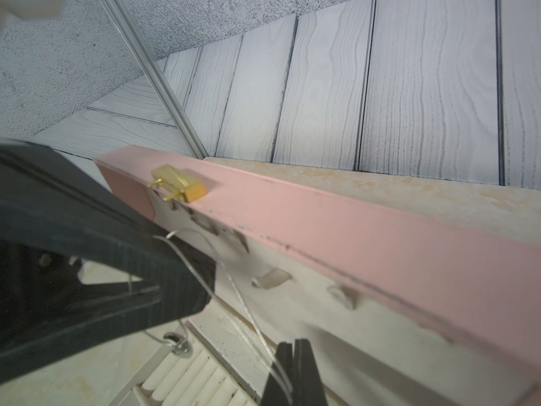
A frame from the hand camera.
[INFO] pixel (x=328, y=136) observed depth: 42.7 cm
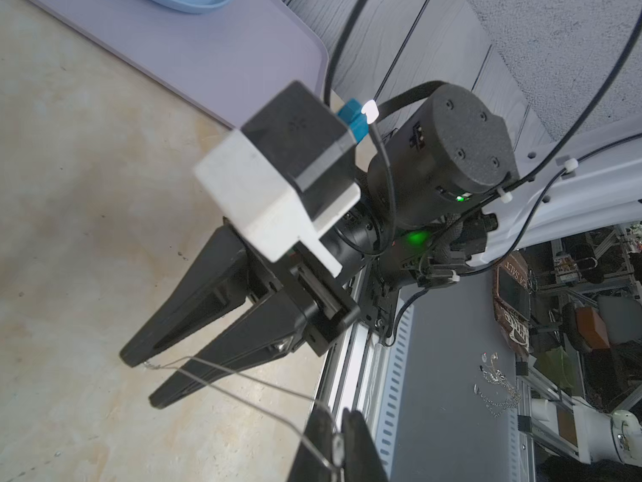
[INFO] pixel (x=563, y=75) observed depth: 47.8 cm
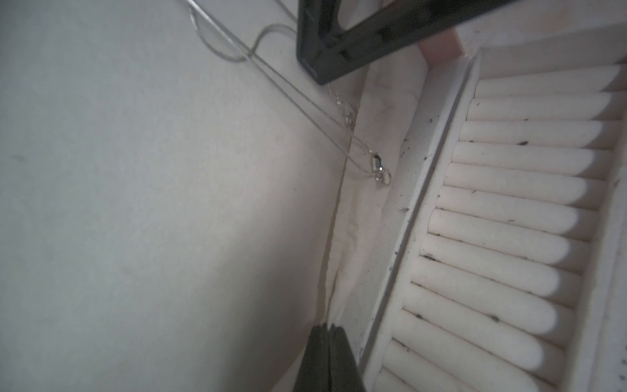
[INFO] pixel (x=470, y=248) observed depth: 14.1 cm
